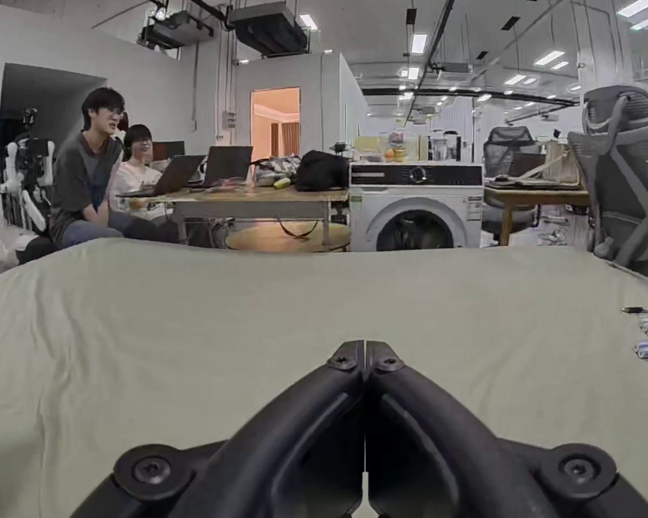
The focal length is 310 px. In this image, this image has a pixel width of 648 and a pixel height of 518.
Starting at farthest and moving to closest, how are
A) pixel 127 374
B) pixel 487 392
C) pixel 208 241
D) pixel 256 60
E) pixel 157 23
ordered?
pixel 256 60 > pixel 157 23 > pixel 208 241 > pixel 127 374 > pixel 487 392

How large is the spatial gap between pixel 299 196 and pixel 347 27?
8.375 m

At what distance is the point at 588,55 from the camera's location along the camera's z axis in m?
3.548

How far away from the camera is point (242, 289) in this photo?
2.398ft

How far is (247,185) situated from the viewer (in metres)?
1.471

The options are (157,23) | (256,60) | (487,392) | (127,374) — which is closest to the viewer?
(487,392)

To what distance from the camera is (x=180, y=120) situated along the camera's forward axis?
5.367 m

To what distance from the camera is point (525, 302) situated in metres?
0.562

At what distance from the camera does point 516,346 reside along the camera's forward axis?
1.409 feet

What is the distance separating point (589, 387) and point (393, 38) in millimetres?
9328

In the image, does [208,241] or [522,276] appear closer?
[522,276]

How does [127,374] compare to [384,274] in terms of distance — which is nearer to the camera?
[127,374]

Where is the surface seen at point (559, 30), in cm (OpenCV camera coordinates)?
(537.9, -513.5, 422.1)

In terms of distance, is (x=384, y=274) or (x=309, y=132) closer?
(x=384, y=274)

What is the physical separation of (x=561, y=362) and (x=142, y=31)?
687.6 cm

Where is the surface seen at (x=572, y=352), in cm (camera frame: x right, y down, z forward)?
(38.6, 17.0, 37.3)

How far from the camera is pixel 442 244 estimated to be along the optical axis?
4.307 feet

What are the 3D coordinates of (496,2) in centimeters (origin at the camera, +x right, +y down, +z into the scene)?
(420.9, -634.3, 498.8)

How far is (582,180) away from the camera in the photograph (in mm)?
1043

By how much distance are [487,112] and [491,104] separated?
0.295m

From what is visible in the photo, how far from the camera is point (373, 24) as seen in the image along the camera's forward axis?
671.0 cm

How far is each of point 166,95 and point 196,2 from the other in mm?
1914

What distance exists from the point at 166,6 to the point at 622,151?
621.3cm
